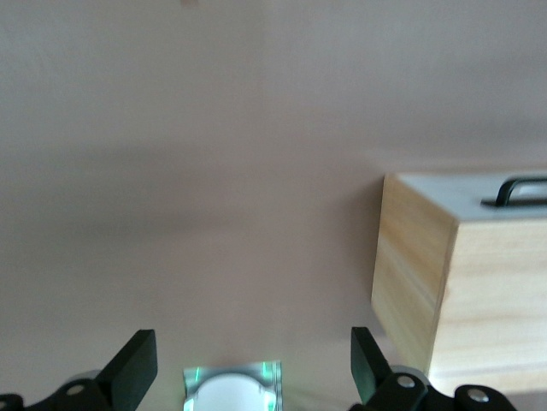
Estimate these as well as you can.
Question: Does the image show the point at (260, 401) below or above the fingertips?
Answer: below

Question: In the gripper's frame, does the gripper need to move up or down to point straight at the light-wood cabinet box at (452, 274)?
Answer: down

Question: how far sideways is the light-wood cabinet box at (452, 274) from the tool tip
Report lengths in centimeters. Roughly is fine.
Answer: right: 21 centimeters

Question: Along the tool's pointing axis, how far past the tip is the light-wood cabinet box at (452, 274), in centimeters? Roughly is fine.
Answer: 21 centimeters

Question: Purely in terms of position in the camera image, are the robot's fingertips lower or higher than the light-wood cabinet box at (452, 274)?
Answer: lower

